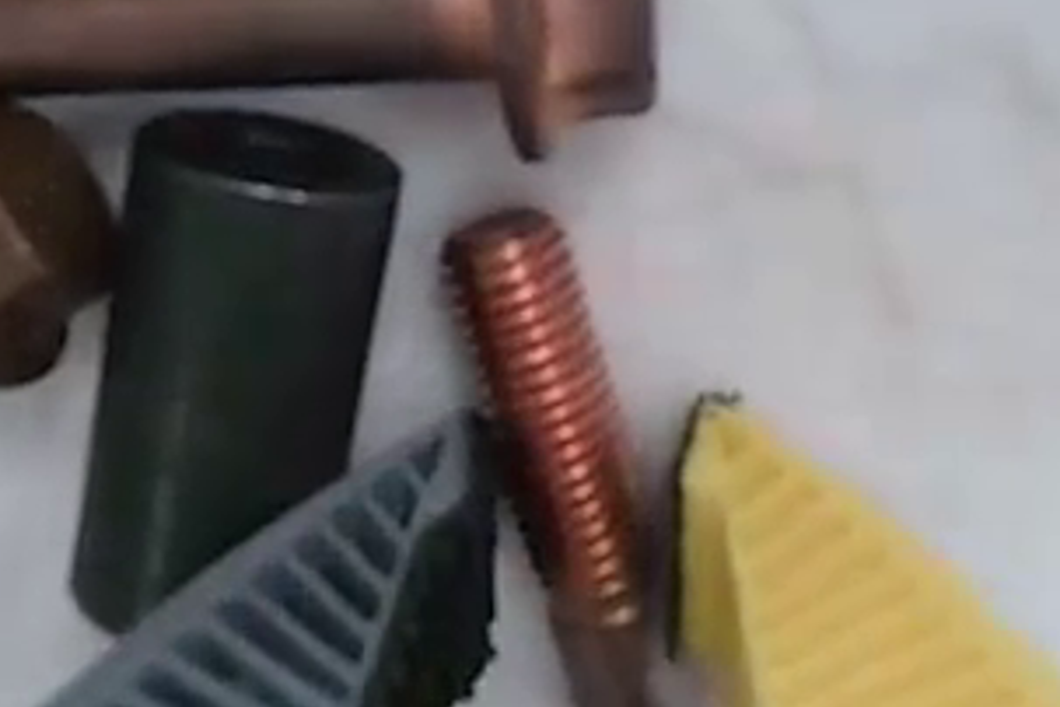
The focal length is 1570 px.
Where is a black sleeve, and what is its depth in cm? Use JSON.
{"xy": [222, 358], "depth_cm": 10.2}
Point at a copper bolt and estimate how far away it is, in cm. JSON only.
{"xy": [536, 334], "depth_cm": 11.3}
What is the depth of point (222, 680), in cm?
9.6
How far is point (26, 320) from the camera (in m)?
0.10
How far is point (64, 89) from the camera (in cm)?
10.4
